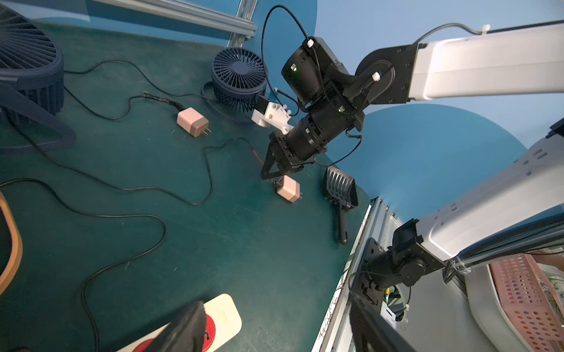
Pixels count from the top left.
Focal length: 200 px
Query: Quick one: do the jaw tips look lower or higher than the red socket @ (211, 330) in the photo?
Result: Higher
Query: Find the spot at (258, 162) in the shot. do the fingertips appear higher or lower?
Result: Lower
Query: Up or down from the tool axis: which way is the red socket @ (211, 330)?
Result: down
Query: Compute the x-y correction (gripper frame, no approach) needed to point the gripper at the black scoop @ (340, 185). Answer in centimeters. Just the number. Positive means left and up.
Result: (-15.6, -13.5)
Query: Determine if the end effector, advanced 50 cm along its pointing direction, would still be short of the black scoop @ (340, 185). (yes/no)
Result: No
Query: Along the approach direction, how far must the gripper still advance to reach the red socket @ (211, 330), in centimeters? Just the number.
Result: 6.2
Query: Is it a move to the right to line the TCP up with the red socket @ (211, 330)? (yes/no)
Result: No
